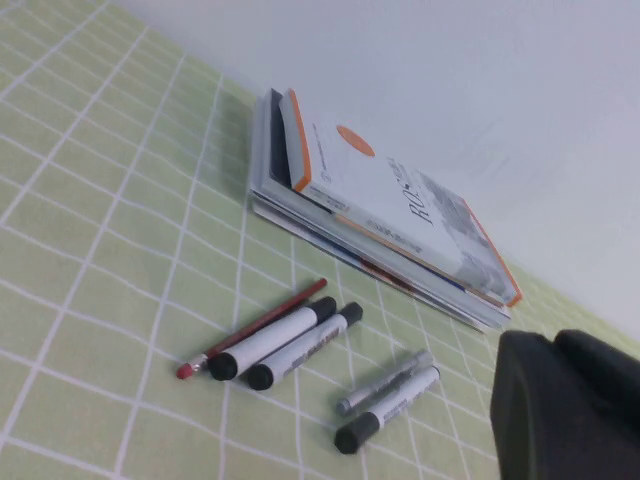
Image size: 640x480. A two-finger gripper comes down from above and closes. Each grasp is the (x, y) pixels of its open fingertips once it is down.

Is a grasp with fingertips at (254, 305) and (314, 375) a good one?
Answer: Yes

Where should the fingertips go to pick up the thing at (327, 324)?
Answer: [[255, 301], [328, 367]]

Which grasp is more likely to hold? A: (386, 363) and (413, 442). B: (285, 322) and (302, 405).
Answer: A

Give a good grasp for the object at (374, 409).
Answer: [[371, 395], [398, 428]]

